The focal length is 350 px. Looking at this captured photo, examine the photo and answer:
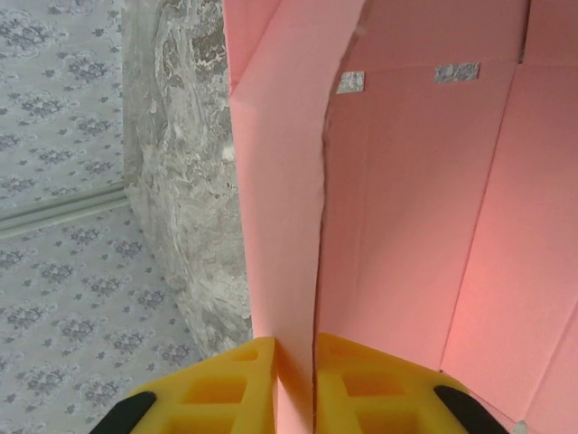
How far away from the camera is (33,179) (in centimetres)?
61.5

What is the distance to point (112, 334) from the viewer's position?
24.80 inches

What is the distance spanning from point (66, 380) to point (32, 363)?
0.194 ft

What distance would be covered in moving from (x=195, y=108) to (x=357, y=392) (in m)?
0.306

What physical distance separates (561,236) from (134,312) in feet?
2.242

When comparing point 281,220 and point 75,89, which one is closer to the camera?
point 281,220

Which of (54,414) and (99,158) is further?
(99,158)

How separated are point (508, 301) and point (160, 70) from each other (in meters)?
0.369

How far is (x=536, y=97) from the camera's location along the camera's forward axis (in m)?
0.124

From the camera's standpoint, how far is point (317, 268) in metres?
0.068

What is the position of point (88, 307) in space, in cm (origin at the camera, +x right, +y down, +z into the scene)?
(-36.9, 16.5, 63.8)

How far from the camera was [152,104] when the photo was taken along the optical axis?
1.369 ft

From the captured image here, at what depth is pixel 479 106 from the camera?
128mm

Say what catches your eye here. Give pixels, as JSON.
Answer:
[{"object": "box", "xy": [415, 199]}]

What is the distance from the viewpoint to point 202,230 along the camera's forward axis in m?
0.412

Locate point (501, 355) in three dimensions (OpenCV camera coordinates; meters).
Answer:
(0.094, 0.061, 0.155)

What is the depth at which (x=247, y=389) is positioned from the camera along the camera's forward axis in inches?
2.56
